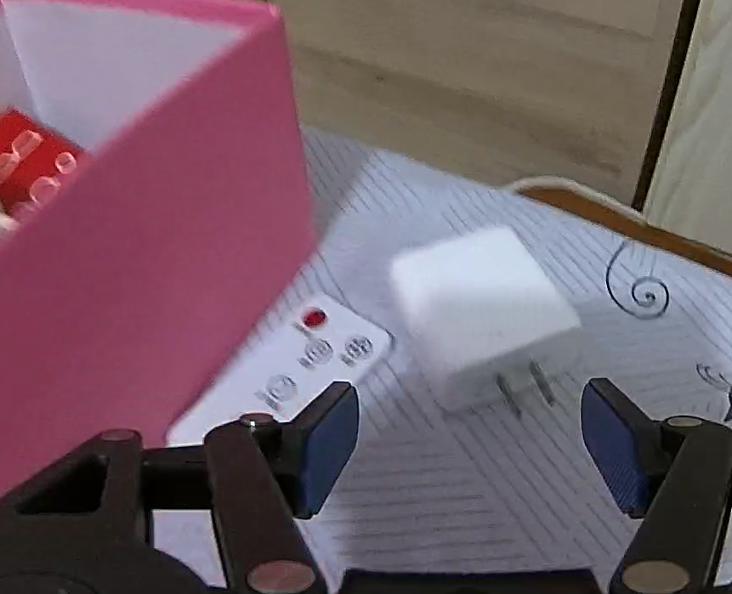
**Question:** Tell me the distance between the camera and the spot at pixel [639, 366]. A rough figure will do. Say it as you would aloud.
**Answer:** Twenty-two centimetres

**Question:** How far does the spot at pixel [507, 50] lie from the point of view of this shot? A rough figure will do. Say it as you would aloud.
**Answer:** Fifty-six centimetres

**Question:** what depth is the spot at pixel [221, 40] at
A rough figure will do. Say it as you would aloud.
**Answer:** Twenty-one centimetres

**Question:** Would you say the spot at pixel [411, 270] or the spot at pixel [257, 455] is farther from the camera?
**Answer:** The spot at pixel [411, 270]

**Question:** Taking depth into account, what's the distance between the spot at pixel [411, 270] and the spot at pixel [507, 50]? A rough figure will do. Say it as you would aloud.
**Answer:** Forty-two centimetres

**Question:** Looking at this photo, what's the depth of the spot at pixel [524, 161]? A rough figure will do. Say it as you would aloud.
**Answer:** Sixty-four centimetres

